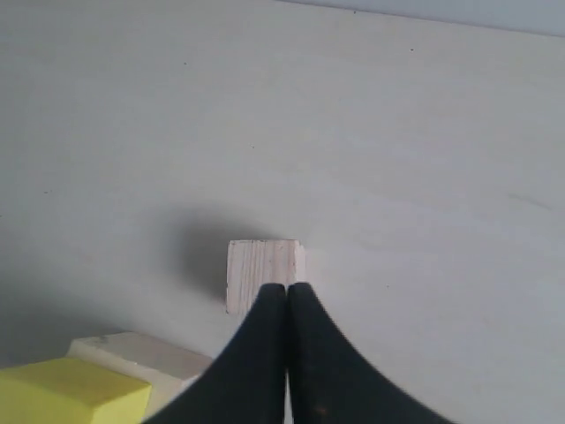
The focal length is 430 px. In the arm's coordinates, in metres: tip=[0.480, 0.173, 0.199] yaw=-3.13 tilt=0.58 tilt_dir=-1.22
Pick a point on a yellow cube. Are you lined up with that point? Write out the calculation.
Yellow cube: at (67, 390)
Going straight down, the gripper lands at: (337, 291)
Gap right in the picture ≈ -0.132 m
Gap up in the picture ≈ -0.049 m
Picture right, in the arm's axes = (cos(yaw), sin(yaw)) = (cos(-3.13), sin(-3.13)) = (-1.000, -0.012)
Picture up, in the arm's axes = (-sin(yaw), cos(yaw)) = (0.012, -1.000)
Move = gap right × picture right + gap up × picture up = -0.132 × (-1.000, -0.012) + (-0.049) × (0.012, -1.000) = (0.131, 0.051) m
Goal = tip + move = (0.480, 0.173) + (0.131, 0.051) = (0.611, 0.224) m
Length of the move = √(0.131² + 0.051²) = 0.141 m
Lined up (within 0.02 m)? 0.141 ≥ 0.02, so no
